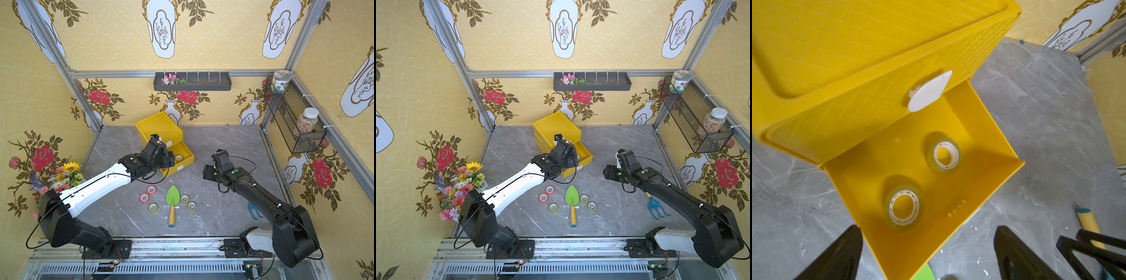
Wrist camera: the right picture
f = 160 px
The forward offset of the open drawer near (904, 208) from the gripper's fingertips along the tool axis is 3.3 in.
Centering the tool tip on the open drawer near (904, 208) calls for a sideways translation of 1.0 in left.
